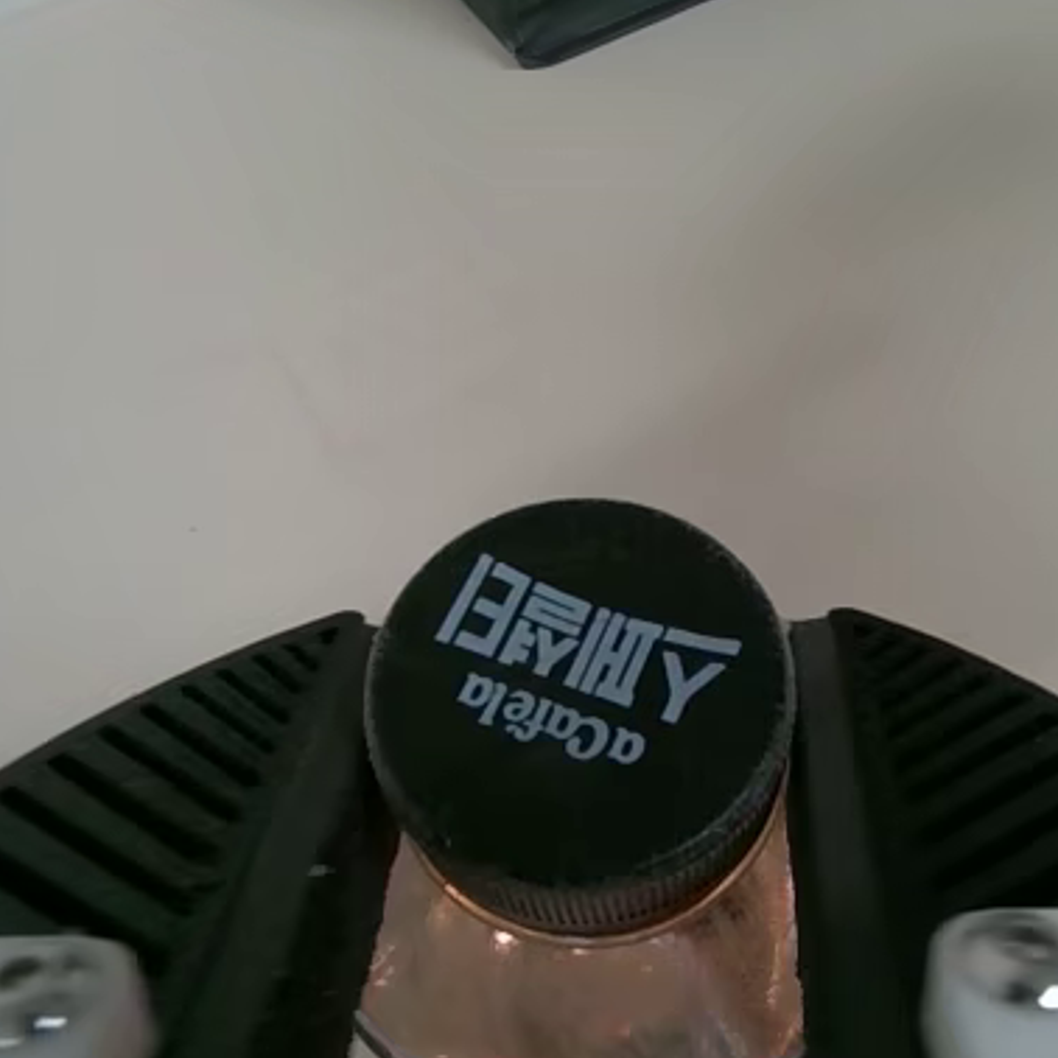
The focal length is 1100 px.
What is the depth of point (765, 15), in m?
0.41
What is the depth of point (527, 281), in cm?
34.4
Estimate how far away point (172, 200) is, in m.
0.36
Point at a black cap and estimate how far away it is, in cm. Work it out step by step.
Pixel: (577, 701)
Edge pixels: (580, 502), (580, 933)
Span in pixels = 933 - 502 = 431 px
Physical span: about 4.2 cm
Distance = focal length * physical span / span in pixels = 1100 * 4.2 / 431 = 10.7 cm
